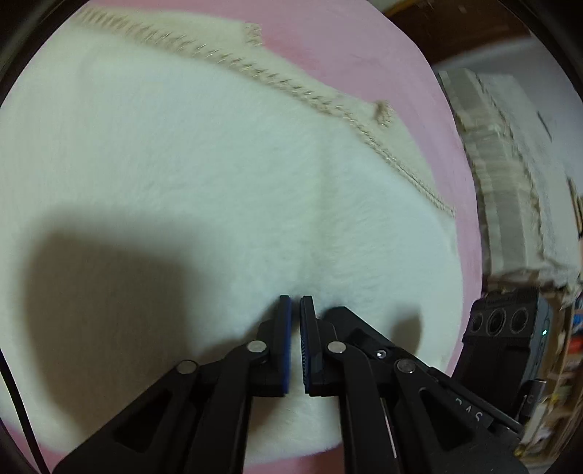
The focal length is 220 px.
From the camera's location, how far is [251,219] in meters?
0.11

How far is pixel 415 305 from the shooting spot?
0.19 m

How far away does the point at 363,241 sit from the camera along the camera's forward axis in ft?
0.50

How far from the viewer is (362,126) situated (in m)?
0.16

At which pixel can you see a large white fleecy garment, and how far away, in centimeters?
[190, 157], 9.7 centimeters

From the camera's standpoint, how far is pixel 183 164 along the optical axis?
0.10 metres

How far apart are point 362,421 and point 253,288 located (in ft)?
0.27

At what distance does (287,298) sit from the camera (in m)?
0.12

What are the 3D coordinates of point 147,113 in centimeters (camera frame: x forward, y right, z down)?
(8.5, -7.3, -6.8)

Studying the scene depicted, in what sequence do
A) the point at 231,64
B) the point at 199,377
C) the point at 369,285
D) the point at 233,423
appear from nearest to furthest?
1. the point at 233,423
2. the point at 199,377
3. the point at 231,64
4. the point at 369,285

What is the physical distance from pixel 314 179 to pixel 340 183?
2.2 centimetres

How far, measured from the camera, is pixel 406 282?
180mm

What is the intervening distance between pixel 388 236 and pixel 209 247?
134 millimetres

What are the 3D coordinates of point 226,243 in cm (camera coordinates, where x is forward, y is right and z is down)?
(10.8, -3.1, -0.2)

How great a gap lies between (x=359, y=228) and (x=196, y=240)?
0.10 metres

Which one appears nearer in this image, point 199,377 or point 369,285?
point 199,377

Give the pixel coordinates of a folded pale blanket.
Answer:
[510,175]

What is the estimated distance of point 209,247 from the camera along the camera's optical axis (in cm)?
10.3

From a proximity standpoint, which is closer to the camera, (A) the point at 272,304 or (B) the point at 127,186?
(B) the point at 127,186

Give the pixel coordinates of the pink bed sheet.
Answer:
(364, 47)
